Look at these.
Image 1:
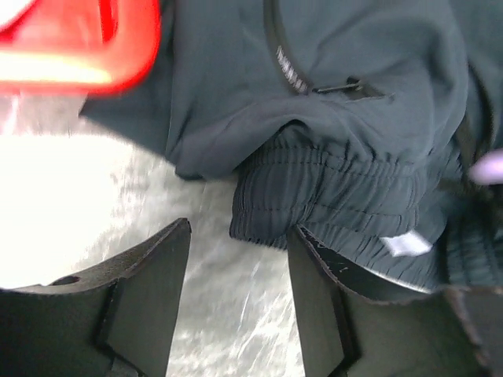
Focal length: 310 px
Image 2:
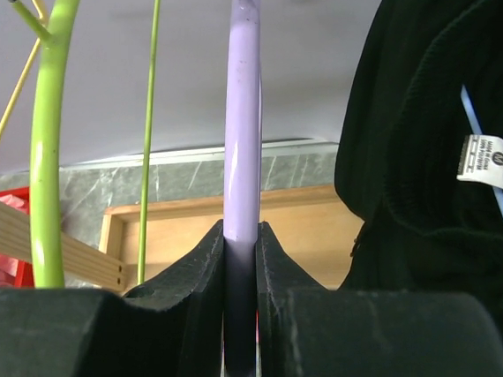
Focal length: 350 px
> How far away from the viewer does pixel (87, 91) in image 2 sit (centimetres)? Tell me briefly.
It's 54.5 cm away.
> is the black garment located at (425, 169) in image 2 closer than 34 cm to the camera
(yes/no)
yes
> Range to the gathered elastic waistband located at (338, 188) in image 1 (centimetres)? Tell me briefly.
It's about 15.5 cm away.
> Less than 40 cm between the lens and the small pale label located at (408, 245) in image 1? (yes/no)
yes
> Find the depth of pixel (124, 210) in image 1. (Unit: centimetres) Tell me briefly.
The camera is 17.9 cm from pixel (124, 210) in image 1.
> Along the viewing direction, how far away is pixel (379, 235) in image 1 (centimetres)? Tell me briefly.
It's about 16.6 cm away.
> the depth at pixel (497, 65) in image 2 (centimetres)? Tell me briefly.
Estimated at 22.0 cm.
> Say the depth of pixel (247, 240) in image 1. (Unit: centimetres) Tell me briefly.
Estimated at 16.9 cm.
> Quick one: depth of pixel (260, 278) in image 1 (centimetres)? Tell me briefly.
Roughly 21.9 cm.
